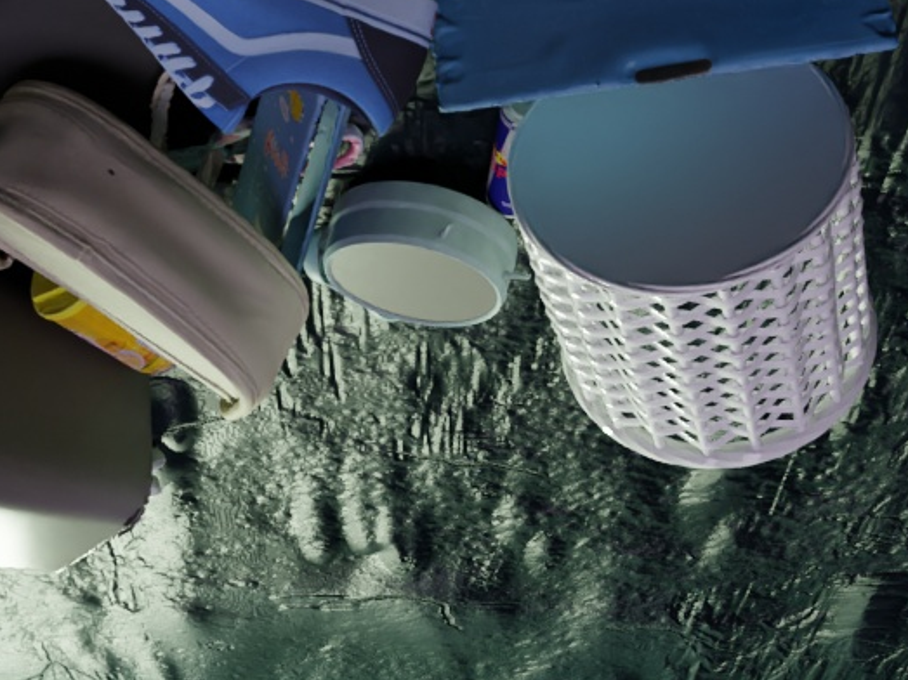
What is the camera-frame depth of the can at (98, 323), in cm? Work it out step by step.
Opposite edges: (30, 288), (169, 370)
True size across the line of sight ≈ 10.9 cm
Apparent size = √((169 − 30)² + (370 − 288)²) = 161 px
Focal length ≈ 1590 px
Distance = focal length × true size / apparent size = 1590 × 10.9 / 161 = 107.6 cm
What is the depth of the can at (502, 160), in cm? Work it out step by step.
Opposite edges: (523, 103), (505, 217)
True size across the line of sight ≈ 7.1 cm
Apparent size = √((523 − 505)² + (217 − 103)²) = 115 px
Distance = focal length × true size / apparent size = 1590 × 7.1 / 115 = 98.2 cm
